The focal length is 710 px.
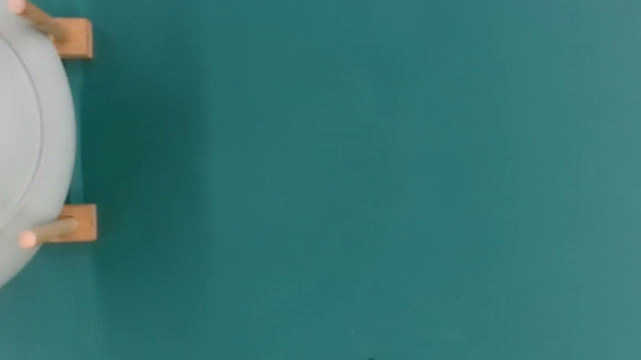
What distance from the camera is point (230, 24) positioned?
0.436 metres

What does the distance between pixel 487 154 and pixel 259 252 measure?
0.504 ft

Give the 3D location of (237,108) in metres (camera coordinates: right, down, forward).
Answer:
(-0.051, -0.044, 0.438)

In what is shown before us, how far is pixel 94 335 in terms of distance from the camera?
0.433m

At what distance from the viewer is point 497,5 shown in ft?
1.475

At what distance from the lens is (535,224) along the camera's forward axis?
45.4 cm

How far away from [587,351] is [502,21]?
21.1cm

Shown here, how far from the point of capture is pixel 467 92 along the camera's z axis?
0.449 meters

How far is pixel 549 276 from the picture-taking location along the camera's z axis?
17.94 inches

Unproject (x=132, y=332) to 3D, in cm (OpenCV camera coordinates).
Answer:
(-11.6, 9.4, 43.4)

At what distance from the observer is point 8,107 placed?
0.351 meters

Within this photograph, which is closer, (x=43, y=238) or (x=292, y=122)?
(x=43, y=238)

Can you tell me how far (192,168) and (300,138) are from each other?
0.227ft

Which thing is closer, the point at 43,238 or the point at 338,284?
the point at 43,238

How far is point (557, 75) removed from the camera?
1.488ft

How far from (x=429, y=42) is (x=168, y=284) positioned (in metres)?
0.219

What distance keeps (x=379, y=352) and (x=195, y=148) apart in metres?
0.170

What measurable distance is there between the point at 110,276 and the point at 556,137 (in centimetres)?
28.8

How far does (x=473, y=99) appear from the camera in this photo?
450 mm

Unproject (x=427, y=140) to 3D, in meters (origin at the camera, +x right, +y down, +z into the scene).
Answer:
(0.066, -0.024, 0.448)

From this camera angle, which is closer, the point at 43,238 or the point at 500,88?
the point at 43,238
